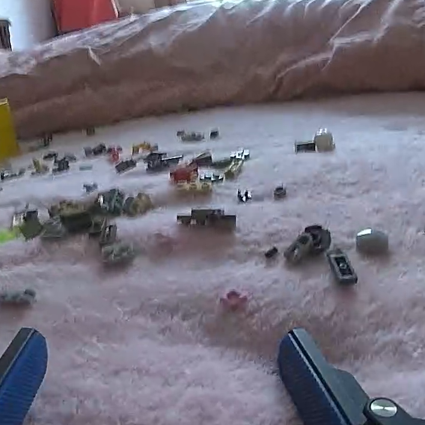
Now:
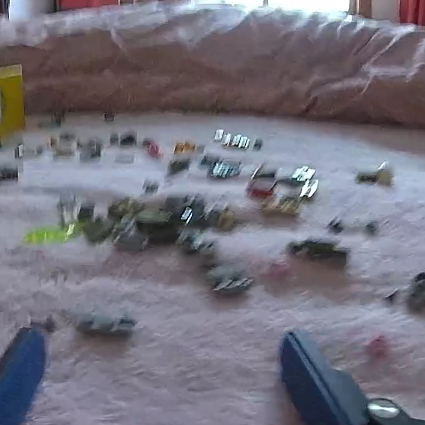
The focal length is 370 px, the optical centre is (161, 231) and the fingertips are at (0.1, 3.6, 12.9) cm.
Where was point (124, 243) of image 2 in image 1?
[47, 235]
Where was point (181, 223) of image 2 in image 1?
[98, 213]
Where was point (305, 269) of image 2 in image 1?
[194, 237]
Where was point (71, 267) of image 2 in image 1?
[6, 259]
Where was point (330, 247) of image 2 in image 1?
[216, 214]
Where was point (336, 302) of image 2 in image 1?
[212, 264]
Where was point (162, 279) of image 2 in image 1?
[69, 259]
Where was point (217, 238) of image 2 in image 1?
[123, 221]
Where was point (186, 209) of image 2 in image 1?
[105, 200]
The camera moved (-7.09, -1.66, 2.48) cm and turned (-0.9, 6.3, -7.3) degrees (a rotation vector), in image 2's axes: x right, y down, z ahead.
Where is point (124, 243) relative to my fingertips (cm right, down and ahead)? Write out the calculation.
Same point in image 1: (47, 235)
Lens distortion: small
Corrected for the turn = (47, 235) rotated by (0.9, -6.3, 7.3) degrees = (2, 211)
Disparity in x = 2 - 124 = -122 px
Pixels from centre = 2 - 161 = -159 px
Depth = (focal length * move right - pixels from centre * move ahead) / disparity = (370 * (-7.09) - (-159) * 2.48) / (-122) = (-2623.3 - (-394.32)) / (-122) = -2228.98 / (-122) = 18.3 cm
Right of the camera = (x - centre x) * depth / focal length = (124 - 161) * 18.3 / 370 = -1.8 cm
Down from the camera = (y - centre y) * depth / focal length = (243 - 231) * 18.3 / 370 = 0.6 cm
Offset = (right, down, depth) - fingertips = (-1.8, 0.6, 18.3) - (0.1, 3.6, 12.9) = (-1.9, -3.0, 5.4) cm
Would closing now pinch that exact spot? no
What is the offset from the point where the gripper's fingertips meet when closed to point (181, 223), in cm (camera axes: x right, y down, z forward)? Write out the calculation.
Same point in image 1: (98, 213)
Lens distortion: small
Corrected for the turn = (98, 213) rotated by (0.9, -6.3, 7.3) degrees = (58, 196)
Disparity in x = 58 - 181 = -123 px
Pixels from centre = 58 - 161 = -103 px
Depth = (focal length * move right - pixels from centre * move ahead) / disparity = (370 * (-7.09) - (-103) * 2.48) / (-123) = (-2623.3 - (-255.44)) / (-123) = -2367.86 / (-123) = 19.3 cm
Right of the camera = (x - centre x) * depth / focal length = (181 - 161) * 19.3 / 370 = 1.0 cm
Down from the camera = (y - centre y) * depth / focal length = (223 - 231) * 19.3 / 370 = -0.4 cm
Offset = (right, down, depth) - fingertips = (1.0, -0.4, 19.3) - (0.1, 3.6, 12.9) = (0.9, -4.0, 6.4) cm
Would closing now pinch that exact spot? no
